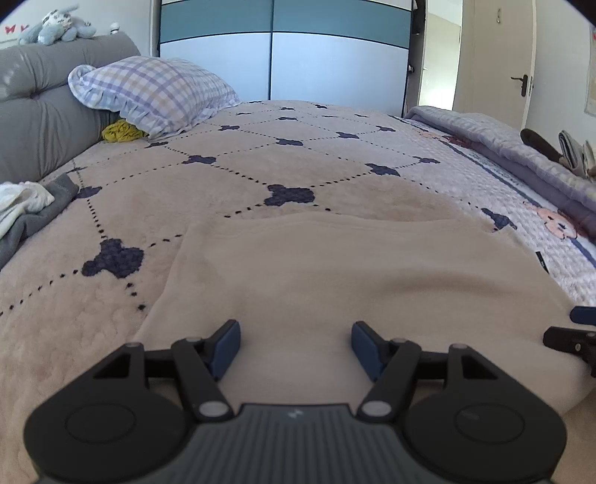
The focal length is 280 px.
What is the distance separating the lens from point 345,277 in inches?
7.06

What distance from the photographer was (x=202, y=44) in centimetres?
123.8

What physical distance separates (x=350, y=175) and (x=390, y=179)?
0.211ft

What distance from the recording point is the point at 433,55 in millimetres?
1958

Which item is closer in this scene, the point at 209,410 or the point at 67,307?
the point at 209,410

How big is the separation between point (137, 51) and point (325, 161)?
1.124 metres

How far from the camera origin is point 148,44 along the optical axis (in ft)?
3.752

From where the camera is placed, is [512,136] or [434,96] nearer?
[512,136]

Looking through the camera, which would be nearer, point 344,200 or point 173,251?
point 173,251

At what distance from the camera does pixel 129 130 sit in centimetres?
59.9

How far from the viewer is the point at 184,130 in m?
0.639

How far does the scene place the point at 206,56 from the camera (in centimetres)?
129.3

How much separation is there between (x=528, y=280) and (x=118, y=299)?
0.343 m

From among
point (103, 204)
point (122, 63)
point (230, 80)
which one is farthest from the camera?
point (230, 80)

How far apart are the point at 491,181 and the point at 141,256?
64.0cm

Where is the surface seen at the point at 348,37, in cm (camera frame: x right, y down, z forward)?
(32.0, -134.6, 123.7)

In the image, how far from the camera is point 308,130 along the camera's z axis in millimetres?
659

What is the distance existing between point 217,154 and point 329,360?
0.440 metres

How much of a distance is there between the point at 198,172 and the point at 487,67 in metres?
2.535

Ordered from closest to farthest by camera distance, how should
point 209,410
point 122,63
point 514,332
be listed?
point 209,410
point 514,332
point 122,63

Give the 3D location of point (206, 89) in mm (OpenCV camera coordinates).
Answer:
(-309, -605, 807)

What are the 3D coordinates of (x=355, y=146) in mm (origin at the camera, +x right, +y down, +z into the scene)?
(134, -255, 569)

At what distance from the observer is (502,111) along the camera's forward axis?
4.807ft
